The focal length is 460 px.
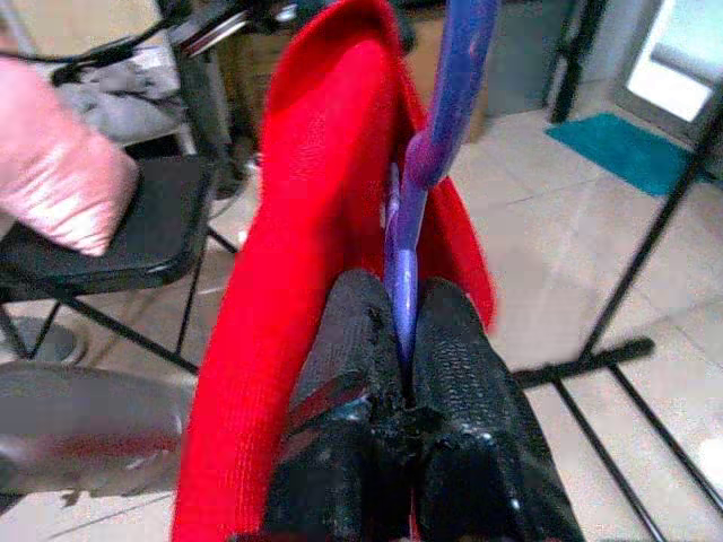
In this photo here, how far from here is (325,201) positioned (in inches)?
4.16

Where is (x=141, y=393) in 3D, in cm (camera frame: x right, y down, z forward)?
(-17.9, 10.5, 37.5)

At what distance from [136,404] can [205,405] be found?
328mm

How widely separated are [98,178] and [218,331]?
0.88m

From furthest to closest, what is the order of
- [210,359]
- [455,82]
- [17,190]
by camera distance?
[17,190]
[210,359]
[455,82]

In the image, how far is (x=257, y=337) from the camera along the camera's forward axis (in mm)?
85

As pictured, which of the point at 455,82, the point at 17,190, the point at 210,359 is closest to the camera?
the point at 455,82

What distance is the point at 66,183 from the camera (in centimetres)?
78.8

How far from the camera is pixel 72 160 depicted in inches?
31.35

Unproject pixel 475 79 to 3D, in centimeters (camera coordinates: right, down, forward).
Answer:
(1.5, -2.5, 6.0)

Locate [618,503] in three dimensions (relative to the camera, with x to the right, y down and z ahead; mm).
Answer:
(454, 416, 792)

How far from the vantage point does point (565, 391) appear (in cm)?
92.3

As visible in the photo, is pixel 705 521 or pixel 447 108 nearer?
pixel 447 108

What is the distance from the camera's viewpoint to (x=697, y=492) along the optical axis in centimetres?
80.4

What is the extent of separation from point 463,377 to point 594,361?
103.6cm

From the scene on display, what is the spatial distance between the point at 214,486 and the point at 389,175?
0.276 feet

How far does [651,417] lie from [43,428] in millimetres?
999

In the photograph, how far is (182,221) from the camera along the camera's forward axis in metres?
0.87

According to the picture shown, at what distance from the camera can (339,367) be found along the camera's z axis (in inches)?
2.51

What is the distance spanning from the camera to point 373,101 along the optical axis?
11.8 cm

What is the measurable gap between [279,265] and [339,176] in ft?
0.09

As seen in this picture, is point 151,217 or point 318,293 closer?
point 318,293

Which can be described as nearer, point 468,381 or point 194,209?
point 468,381
